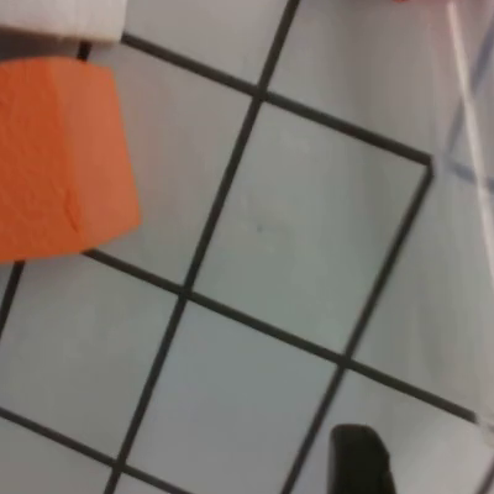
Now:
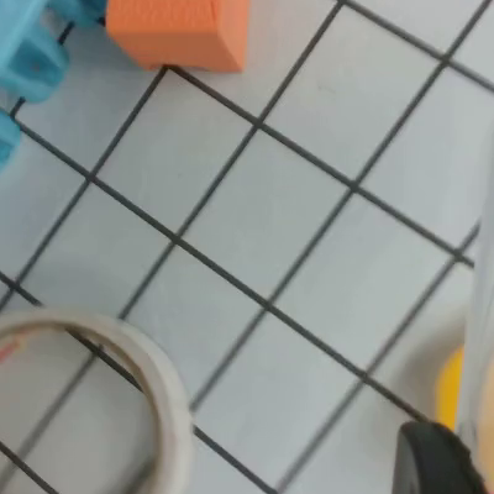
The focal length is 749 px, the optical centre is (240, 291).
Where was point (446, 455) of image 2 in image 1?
on the gripper
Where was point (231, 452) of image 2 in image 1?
out of view
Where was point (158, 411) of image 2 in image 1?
out of view
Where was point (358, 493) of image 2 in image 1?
out of view
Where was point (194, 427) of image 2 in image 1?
out of view
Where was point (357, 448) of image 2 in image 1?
out of view
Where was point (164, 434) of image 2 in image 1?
out of view
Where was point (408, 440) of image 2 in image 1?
on the gripper
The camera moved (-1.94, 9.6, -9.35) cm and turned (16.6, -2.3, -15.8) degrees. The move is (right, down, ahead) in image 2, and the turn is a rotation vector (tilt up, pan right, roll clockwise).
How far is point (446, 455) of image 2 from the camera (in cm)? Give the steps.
Match in image 1: it moves with the camera, so can't triangulate
Depth by eye ≈ 10.0 cm
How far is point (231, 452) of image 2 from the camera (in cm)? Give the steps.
Match in image 1: out of view, so can't triangulate
Depth by eye ≈ 26.0 cm
